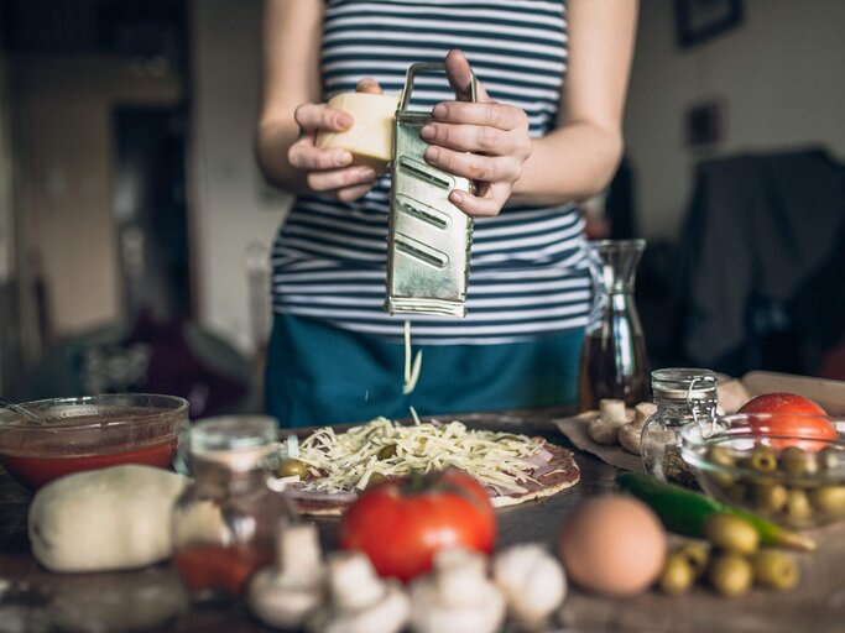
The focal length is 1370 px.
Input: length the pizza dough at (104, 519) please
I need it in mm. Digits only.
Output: 114
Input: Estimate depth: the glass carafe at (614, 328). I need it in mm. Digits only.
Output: 1443
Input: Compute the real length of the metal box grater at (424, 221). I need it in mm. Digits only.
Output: 217
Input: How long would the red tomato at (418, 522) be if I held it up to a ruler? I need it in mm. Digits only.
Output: 104
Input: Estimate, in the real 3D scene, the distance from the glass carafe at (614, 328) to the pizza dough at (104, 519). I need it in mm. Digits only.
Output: 644
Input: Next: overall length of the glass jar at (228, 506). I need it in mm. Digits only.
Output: 123
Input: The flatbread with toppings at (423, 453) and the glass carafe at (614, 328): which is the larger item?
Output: flatbread with toppings
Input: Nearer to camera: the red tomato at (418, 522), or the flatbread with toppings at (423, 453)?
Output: red tomato
